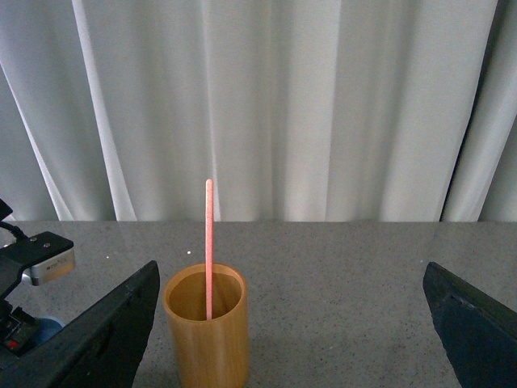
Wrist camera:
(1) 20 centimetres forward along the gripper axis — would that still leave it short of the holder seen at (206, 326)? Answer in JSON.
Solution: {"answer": false}
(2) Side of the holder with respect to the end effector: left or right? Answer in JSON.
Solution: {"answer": "left"}
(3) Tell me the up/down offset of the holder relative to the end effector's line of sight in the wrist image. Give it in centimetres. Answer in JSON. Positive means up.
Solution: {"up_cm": -17}
